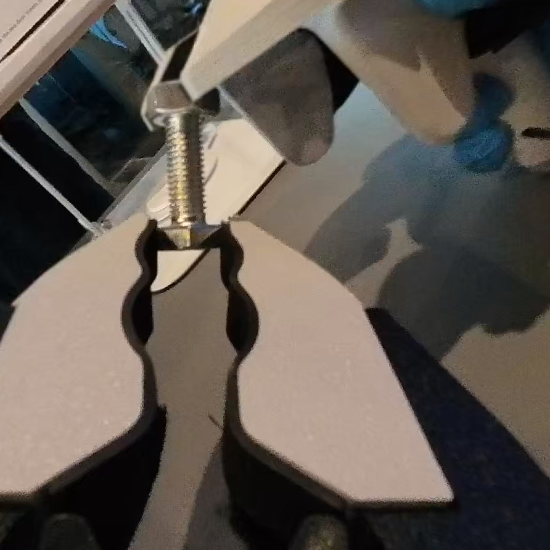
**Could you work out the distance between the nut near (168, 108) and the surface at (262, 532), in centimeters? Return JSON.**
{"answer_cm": 14}

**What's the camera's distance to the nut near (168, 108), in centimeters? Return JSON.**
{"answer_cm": 12}

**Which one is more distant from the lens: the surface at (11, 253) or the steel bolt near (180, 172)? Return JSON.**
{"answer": "surface at (11, 253)"}

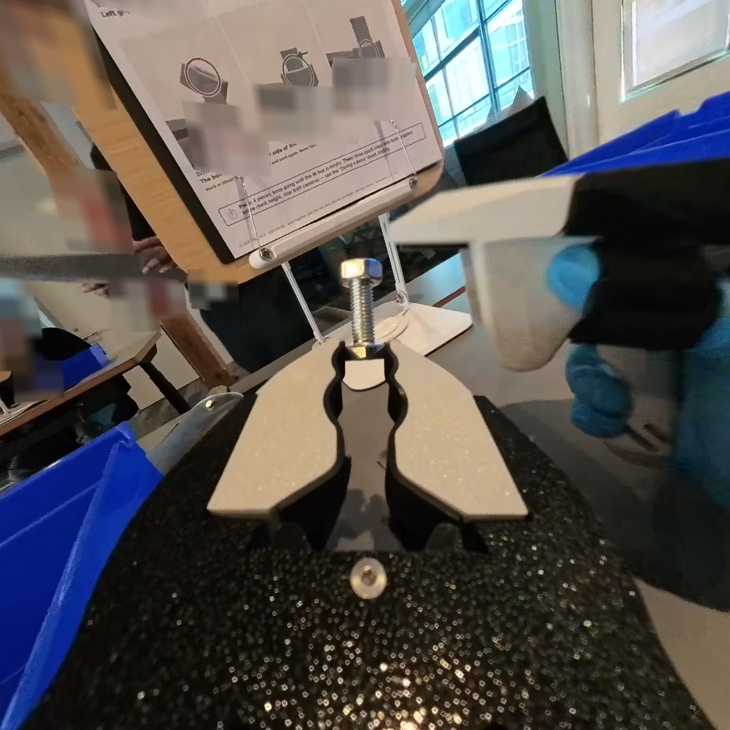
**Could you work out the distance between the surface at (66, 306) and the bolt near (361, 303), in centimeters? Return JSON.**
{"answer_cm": 400}

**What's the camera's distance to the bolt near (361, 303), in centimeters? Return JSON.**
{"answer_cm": 12}

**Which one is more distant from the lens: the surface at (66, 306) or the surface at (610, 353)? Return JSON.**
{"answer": "surface at (66, 306)"}

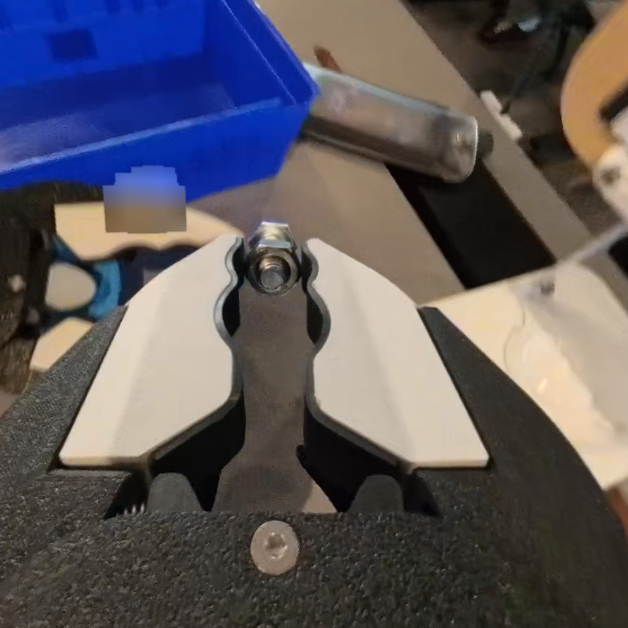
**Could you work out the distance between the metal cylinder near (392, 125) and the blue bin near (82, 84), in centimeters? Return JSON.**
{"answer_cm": 32}

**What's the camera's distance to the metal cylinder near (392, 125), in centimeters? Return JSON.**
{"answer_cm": 41}

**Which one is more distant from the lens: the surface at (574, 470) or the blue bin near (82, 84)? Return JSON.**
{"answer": "blue bin near (82, 84)"}

